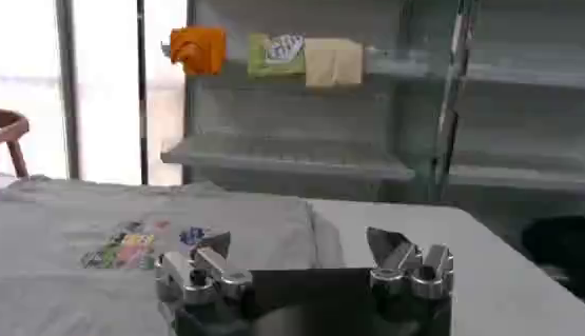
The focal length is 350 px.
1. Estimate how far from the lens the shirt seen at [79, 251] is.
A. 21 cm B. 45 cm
B.
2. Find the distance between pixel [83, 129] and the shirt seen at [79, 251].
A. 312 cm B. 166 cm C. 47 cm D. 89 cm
B.
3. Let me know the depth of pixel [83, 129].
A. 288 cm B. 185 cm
B.
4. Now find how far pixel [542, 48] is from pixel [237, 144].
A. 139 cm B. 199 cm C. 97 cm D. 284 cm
A.
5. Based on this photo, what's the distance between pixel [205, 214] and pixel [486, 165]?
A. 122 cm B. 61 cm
A.
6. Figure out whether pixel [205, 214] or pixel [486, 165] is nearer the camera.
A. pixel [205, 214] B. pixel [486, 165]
A.
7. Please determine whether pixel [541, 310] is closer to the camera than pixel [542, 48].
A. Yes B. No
A.
